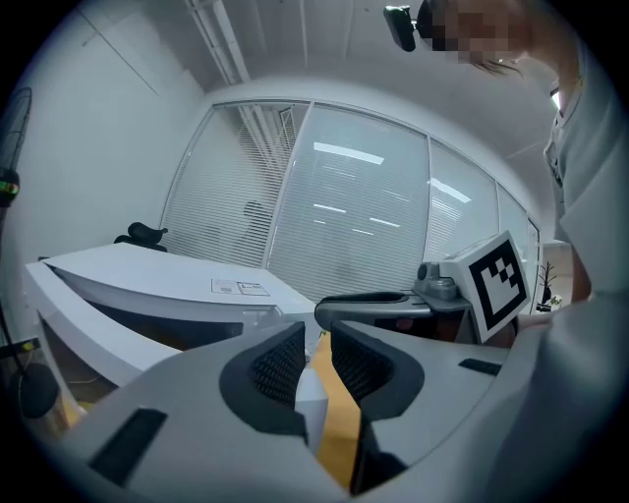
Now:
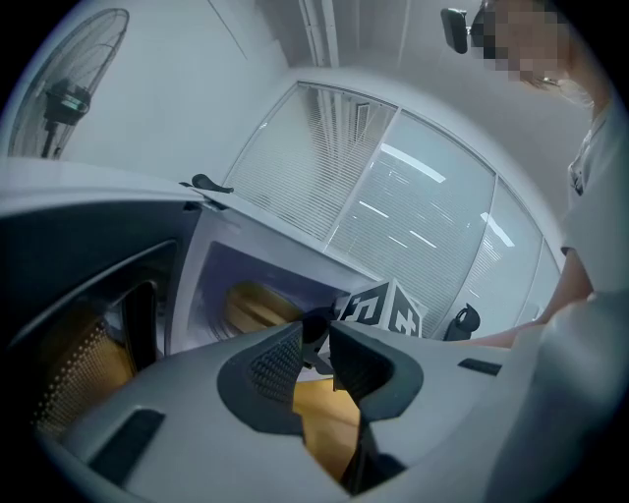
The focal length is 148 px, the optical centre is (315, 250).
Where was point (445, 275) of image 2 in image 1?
[401, 251]
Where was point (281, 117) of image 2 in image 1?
[201, 144]
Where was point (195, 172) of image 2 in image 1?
[130, 222]
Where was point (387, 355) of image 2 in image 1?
on the gripper
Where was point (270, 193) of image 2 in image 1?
[203, 222]
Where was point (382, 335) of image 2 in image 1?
on the gripper
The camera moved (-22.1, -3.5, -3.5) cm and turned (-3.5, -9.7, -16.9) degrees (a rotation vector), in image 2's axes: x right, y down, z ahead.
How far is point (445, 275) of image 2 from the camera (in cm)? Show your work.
Match in image 1: (401, 251)
Lens distortion: too large to triangulate
Depth ≈ 85.2 cm
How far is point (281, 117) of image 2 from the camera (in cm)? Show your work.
Match in image 1: (201, 144)
Lens distortion: too large to triangulate
Depth ≈ 109.4 cm
